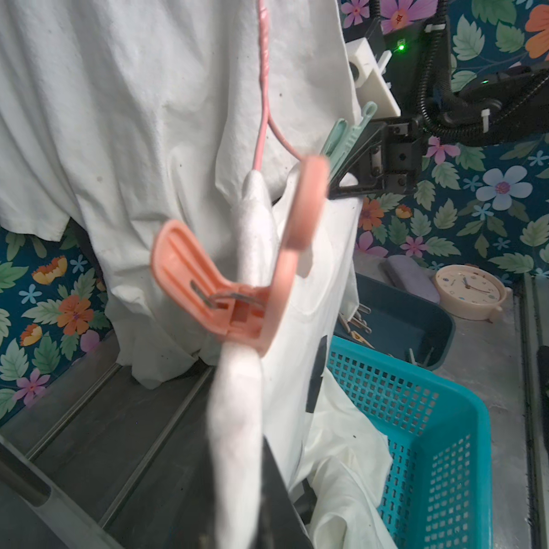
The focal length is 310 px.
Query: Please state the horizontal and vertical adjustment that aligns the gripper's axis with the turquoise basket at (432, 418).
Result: 26.1 centimetres to the right and 26.3 centimetres down
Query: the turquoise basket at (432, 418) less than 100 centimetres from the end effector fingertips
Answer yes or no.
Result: yes
